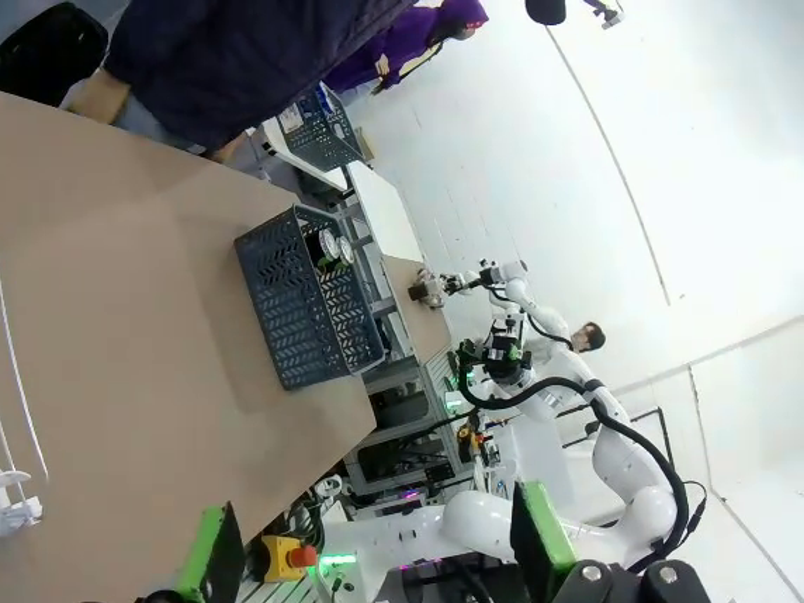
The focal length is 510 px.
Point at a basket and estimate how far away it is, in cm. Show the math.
Location: (315, 315)
Opposite edges: (279, 216), (337, 377)
Apparent span = √((337 − 279)² + (377 − 216)²) = 171 px
Real span ≈ 27.6 cm
Distance from the camera = focal length × real span / apparent span = 510 × 27.6 / 171 = 82.3 cm
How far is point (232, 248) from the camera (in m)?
0.826
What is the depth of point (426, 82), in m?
3.855
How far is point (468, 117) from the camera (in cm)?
378.9
